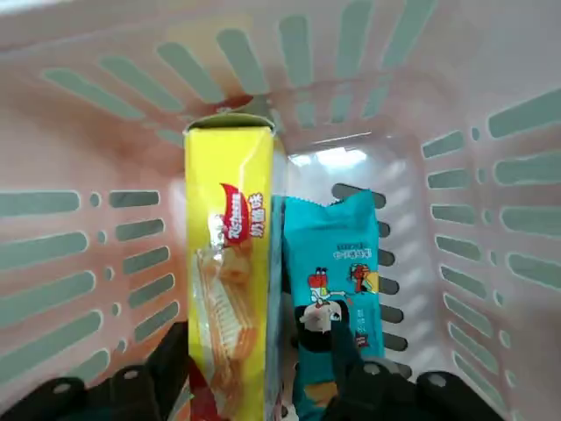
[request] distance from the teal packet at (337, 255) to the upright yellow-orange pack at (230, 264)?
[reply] 7.7 cm
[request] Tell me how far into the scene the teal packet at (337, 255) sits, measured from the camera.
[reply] 18.1 cm
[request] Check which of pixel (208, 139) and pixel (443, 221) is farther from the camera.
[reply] pixel (443, 221)
